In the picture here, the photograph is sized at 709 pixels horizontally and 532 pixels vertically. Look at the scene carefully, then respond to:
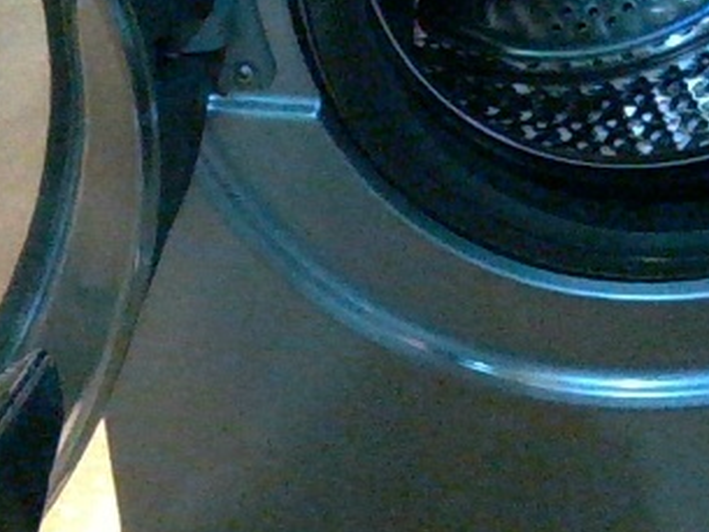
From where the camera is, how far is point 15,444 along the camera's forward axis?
3.43 inches

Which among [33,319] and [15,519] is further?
[33,319]

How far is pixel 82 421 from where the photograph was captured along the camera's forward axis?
12.04 inches

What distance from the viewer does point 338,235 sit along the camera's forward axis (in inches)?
19.46

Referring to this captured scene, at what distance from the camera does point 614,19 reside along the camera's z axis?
75.6cm

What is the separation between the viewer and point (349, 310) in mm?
518

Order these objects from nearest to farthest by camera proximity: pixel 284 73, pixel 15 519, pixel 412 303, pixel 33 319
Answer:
1. pixel 15 519
2. pixel 33 319
3. pixel 284 73
4. pixel 412 303

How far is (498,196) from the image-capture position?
0.506 metres

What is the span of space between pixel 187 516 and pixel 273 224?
0.259m

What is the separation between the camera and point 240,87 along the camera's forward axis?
444 millimetres

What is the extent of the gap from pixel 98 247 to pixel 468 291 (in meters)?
0.255

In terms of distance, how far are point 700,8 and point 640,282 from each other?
1.098ft

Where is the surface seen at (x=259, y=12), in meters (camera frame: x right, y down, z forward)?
(-0.044, -0.116, 0.419)

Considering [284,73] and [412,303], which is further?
[412,303]

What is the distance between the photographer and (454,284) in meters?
0.511

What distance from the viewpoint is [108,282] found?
12.06 inches

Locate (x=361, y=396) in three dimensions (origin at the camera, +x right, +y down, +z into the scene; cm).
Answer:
(0.4, 7.7, 56.2)

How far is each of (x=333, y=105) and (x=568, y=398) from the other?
0.729ft

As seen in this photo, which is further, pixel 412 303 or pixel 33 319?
pixel 412 303

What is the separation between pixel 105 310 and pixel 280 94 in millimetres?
176

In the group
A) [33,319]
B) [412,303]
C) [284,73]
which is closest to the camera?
[33,319]

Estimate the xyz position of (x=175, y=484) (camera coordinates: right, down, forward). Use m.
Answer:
(-0.119, 0.145, 0.625)
